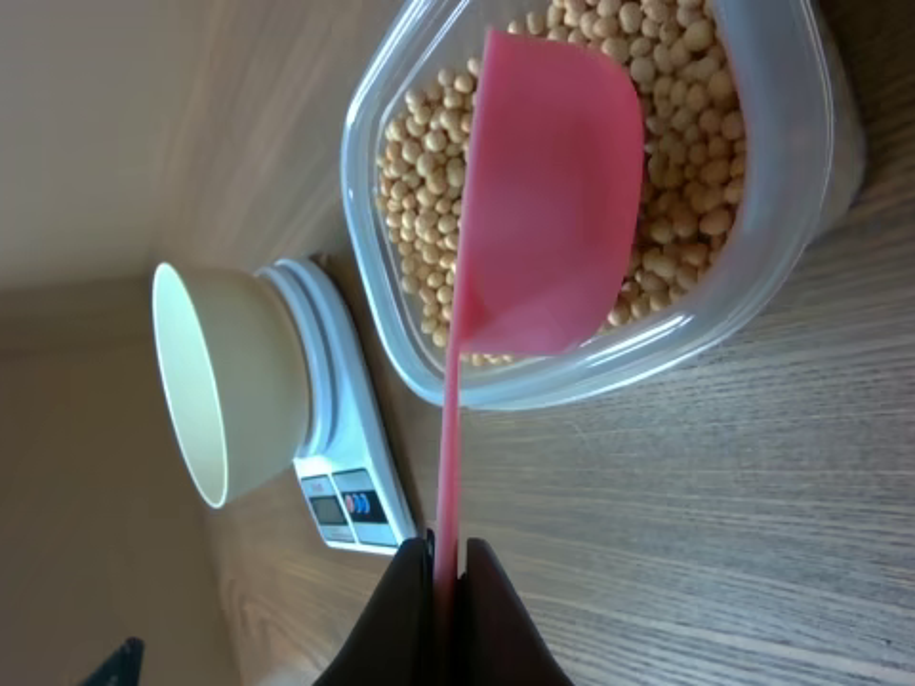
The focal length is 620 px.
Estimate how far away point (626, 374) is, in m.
0.144
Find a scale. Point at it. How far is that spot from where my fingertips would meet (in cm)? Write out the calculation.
Where the fingertips would meet: at (446, 569), depth ≈ 9.5 cm
Scale: at (342, 464), depth ≈ 42.5 cm
Ahead = object depth − fingertip depth = 42.5 − 9.5 = 33.0 cm
Right of the fingertips ≈ -7.2 cm
Down from the fingertips ≈ 4.9 cm
Straight-line distance = √(ahead² + right² + down²) = √(33.0² + (-7.2)² + 4.9²) = 34.1 cm
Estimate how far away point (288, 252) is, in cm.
49.8
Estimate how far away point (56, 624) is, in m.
0.974
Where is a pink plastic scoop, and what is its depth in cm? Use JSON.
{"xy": [557, 141], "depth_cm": 11.3}
